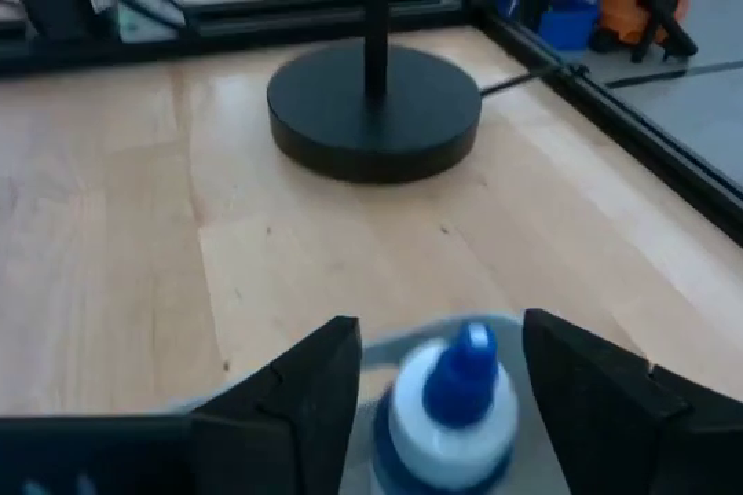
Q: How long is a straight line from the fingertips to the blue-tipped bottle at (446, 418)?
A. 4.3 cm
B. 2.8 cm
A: B.
